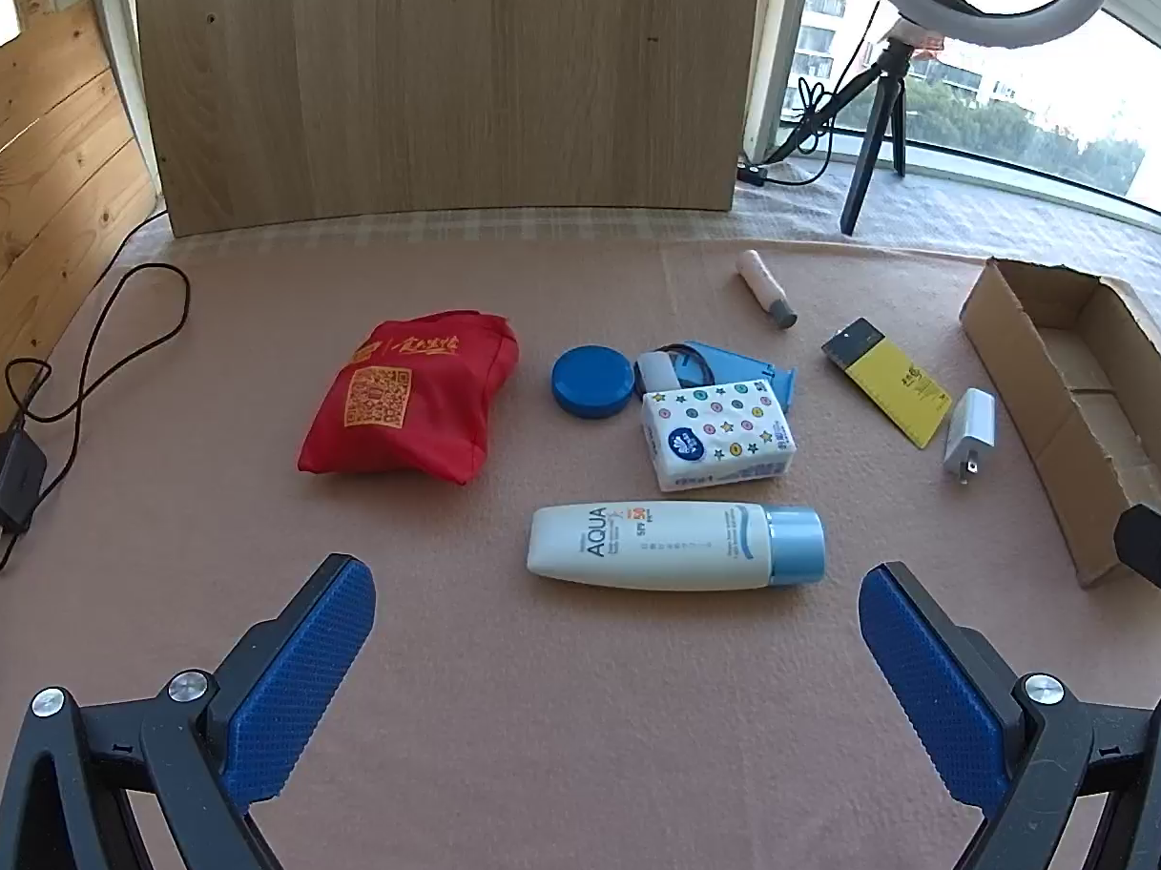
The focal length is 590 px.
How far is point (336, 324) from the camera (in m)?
0.39
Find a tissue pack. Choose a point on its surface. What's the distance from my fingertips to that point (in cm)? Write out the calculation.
Where the fingertips would meet: pixel (617, 540), depth ~ 13.1 cm
Tissue pack: pixel (716, 433), depth ~ 31.1 cm
Ahead = object depth - fingertip depth = 31.1 - 13.1 = 18.0 cm
Right of the fingertips ~ 5.3 cm
Down from the fingertips ~ -1.0 cm
Total distance = sqrt(ahead**2 + right**2 + down**2) = sqrt(18.0**2 + 5.3**2 + (-1.0)**2) = 18.8 cm
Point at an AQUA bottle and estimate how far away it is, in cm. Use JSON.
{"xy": [673, 546], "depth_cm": 26.7}
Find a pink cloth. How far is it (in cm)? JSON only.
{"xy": [521, 739], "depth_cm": 22.5}
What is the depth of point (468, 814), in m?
0.20
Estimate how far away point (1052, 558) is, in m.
0.29
